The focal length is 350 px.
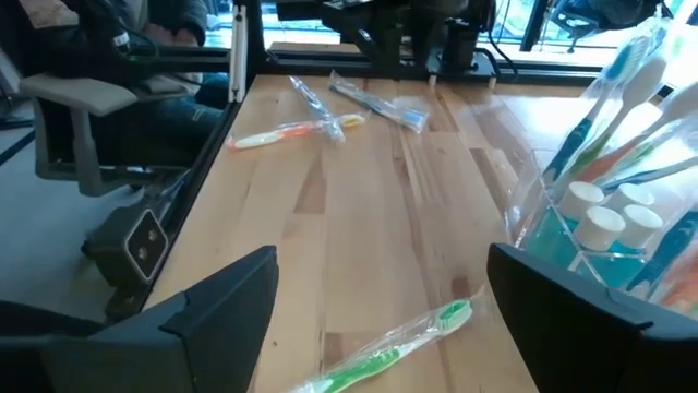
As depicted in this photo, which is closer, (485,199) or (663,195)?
(663,195)

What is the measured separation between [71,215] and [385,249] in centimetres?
155.0

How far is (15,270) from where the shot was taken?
116.7 centimetres

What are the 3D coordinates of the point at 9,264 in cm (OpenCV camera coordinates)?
(-117.4, 23.9, 118.5)

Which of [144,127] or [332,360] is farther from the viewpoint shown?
[144,127]

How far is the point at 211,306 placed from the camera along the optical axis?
0.219ft

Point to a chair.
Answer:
(98, 120)

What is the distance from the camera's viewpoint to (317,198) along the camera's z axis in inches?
14.27

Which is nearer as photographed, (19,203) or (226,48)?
(226,48)

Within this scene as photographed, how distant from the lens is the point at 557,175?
27.1cm

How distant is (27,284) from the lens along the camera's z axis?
112.8cm

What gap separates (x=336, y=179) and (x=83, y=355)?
1.153 feet

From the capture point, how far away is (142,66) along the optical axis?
1.925 feet

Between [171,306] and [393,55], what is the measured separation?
37.9 cm

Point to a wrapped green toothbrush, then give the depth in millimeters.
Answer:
(394,344), 243 millimeters

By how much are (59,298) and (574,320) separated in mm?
1445

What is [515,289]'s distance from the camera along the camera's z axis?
0.300 feet

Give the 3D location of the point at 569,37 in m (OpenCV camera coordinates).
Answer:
(1.522, -1.111, 2.484)

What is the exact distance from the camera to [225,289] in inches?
2.91
